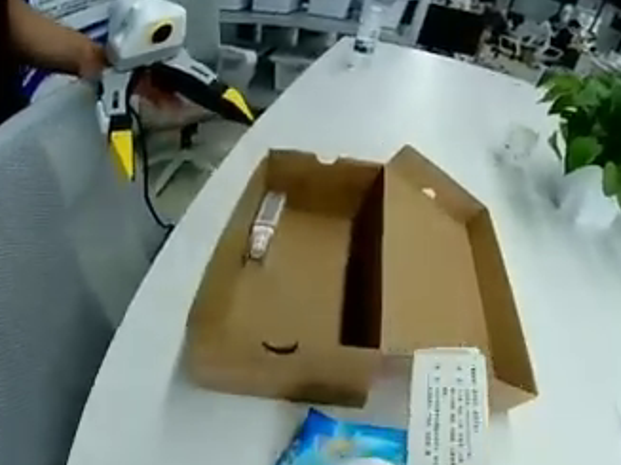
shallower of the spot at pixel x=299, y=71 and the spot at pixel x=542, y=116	The spot at pixel x=542, y=116.
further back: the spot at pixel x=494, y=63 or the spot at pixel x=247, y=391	The spot at pixel x=494, y=63.
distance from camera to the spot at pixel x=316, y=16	2233 mm.
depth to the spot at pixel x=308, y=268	473 mm.
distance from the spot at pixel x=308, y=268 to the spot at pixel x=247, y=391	175 mm.
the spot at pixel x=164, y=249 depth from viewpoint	488 mm.
